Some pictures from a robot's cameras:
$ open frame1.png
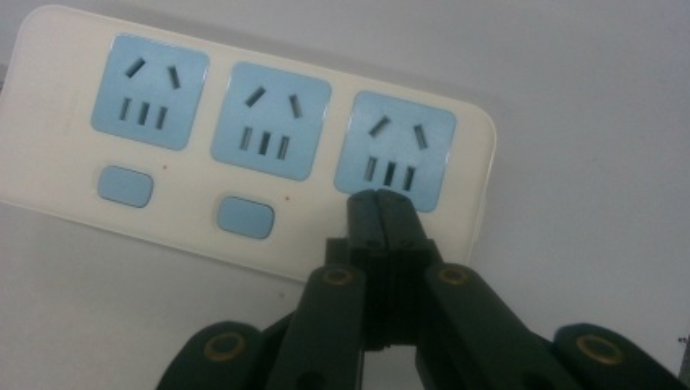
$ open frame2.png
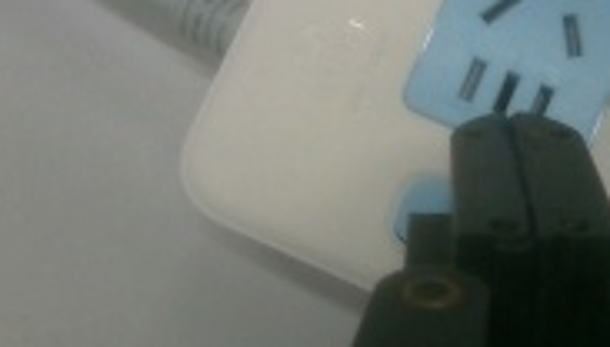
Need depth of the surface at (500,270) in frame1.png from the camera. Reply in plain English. The camera is separated from the surface at (500,270) in frame1.png by 14.3 cm.
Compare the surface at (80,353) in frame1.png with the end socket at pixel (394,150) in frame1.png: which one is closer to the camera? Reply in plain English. Comparing how far the surface at (80,353) in frame1.png and the end socket at pixel (394,150) in frame1.png are from the camera, the nearer is the end socket at pixel (394,150) in frame1.png.
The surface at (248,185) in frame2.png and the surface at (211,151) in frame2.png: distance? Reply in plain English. In the real scene, the surface at (248,185) in frame2.png and the surface at (211,151) in frame2.png are separated by 0.9 cm, point to point.
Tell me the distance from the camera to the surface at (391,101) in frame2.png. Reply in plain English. From the look of it, the surface at (391,101) in frame2.png is 12.7 cm from the camera.
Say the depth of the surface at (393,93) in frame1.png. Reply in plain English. The surface at (393,93) in frame1.png sits 11.5 cm from the camera.
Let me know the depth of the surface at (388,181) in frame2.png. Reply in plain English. From where the picture was taken, the surface at (388,181) in frame2.png is about 12.6 cm away.
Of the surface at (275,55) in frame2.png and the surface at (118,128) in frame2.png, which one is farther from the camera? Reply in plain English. From the camera's viewpoint, the farther of the surface at (118,128) in frame2.png and the surface at (275,55) in frame2.png is the surface at (118,128) in frame2.png.
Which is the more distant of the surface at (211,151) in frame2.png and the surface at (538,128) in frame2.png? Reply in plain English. Between the surface at (211,151) in frame2.png and the surface at (538,128) in frame2.png, the greater distance from the camera belongs to the surface at (211,151) in frame2.png.
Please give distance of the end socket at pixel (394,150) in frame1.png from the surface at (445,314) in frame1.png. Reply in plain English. In the real scene, the end socket at pixel (394,150) in frame1.png and the surface at (445,314) in frame1.png are separated by 6.3 cm, point to point.
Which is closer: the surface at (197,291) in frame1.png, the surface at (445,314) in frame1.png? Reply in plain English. Between the surface at (197,291) in frame1.png and the surface at (445,314) in frame1.png, the one more in the foreground is the surface at (445,314) in frame1.png.
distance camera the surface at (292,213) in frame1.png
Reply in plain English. The depth of the surface at (292,213) in frame1.png is 11.4 cm.
